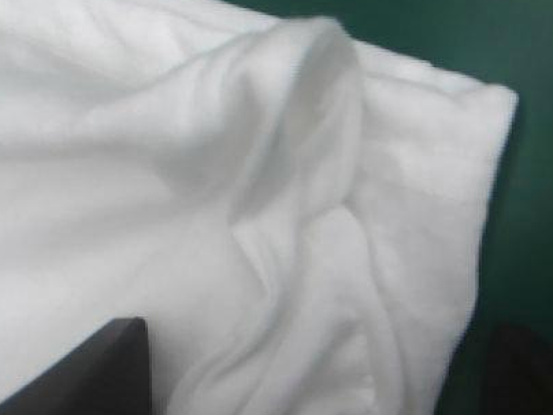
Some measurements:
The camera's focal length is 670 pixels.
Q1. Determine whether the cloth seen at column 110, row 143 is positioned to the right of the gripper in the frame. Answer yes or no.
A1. no

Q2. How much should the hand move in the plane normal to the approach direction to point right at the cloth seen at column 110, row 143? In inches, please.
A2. left 1.5 inches / up 1.4 inches

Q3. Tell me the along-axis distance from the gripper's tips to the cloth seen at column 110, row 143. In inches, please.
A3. 0.7 inches

